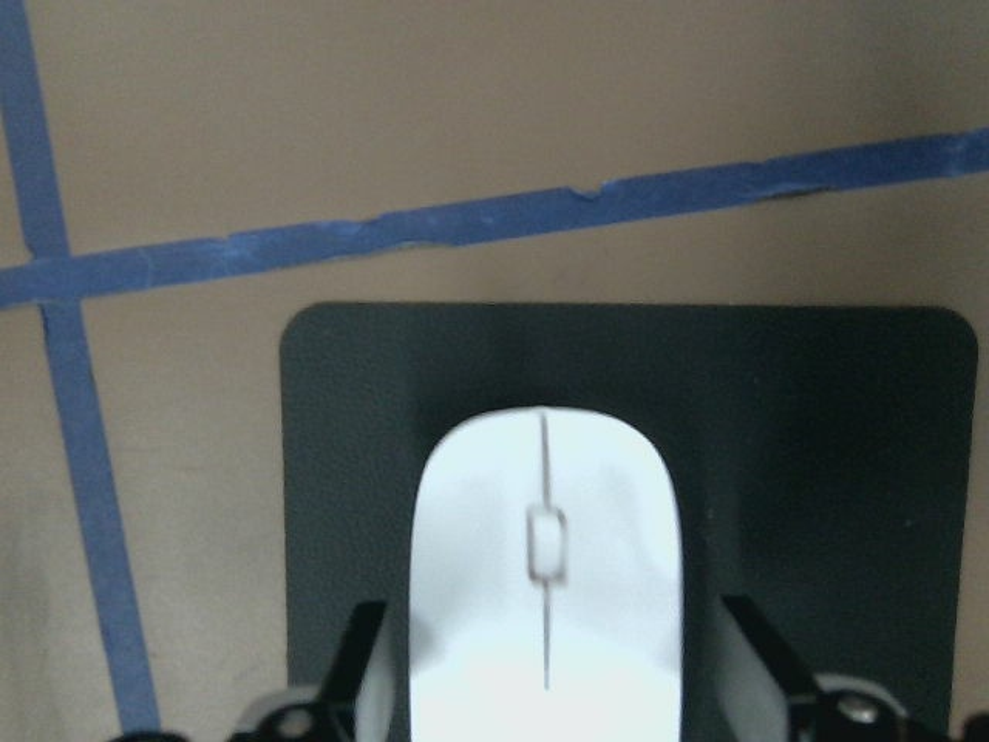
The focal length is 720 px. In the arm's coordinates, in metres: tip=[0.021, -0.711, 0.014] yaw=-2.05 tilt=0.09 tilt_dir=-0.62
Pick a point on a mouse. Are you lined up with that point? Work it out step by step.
Mouse: pixel (547, 571)
Going straight down, the gripper lands at: (550, 629)
Offset right in the picture ≈ 0.000 m
Offset up in the picture ≈ 0.013 m
Picture right, in the arm's axes = (cos(yaw), sin(yaw)) = (cos(-2.05), sin(-2.05)) = (-0.461, -0.887)
Picture up, in the arm's axes = (-sin(yaw), cos(yaw)) = (0.887, -0.461)
Move = offset right × picture right + offset up × picture up = 0.000 × (-0.461, -0.887) + 0.013 × (0.887, -0.461) = (0.012, -0.006) m
Target = tip + move = (0.021, -0.711) + (0.012, -0.006) = (0.033, -0.717) m
Distance to move = √(0.012² + (-0.006)²) = 0.013 m
Lined up (within 0.02 m)? 0.013 < 0.02, so yes
